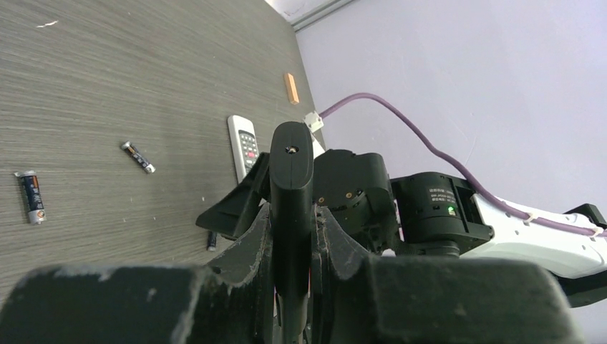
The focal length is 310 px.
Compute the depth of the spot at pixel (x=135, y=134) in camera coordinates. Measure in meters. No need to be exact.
Roughly 0.35 m
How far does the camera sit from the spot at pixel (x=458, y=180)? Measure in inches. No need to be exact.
Roughly 12 in
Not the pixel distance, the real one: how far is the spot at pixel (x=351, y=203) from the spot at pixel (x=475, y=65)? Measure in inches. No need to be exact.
Roughly 28 in
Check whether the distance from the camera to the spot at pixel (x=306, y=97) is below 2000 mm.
Yes
